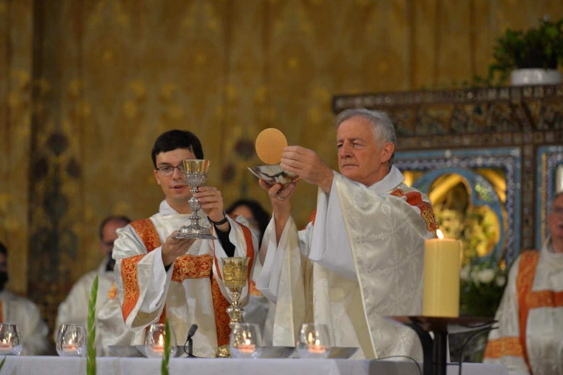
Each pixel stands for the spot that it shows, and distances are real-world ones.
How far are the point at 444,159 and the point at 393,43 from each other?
3.64 metres

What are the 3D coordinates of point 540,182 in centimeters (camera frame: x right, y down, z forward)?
(163, -3, 1256)

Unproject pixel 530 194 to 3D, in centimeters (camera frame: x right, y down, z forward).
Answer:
(157, 4, 1258)

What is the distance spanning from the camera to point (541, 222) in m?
12.5

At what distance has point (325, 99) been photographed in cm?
1686

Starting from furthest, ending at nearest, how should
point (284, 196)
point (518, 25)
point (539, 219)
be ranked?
point (518, 25) > point (539, 219) > point (284, 196)

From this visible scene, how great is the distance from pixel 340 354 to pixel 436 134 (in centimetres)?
701

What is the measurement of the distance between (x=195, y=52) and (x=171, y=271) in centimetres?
985

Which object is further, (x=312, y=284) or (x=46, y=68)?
(x=46, y=68)

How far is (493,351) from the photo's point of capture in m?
11.6

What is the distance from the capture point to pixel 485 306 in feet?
41.0

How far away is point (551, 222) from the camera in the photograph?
11640mm

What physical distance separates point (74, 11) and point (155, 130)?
1.37m

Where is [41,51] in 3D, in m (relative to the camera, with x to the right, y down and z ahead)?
(-2.14, -1.21, 17.78)

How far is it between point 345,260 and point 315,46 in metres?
9.69

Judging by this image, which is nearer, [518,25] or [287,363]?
[287,363]

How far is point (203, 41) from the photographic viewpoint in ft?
57.3

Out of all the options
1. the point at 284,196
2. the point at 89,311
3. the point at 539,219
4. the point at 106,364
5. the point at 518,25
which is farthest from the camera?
the point at 518,25

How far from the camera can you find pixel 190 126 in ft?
56.7

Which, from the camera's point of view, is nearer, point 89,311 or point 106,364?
point 89,311

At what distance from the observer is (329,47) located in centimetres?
1691

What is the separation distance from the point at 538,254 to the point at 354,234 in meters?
4.74

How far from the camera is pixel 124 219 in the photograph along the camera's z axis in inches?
573
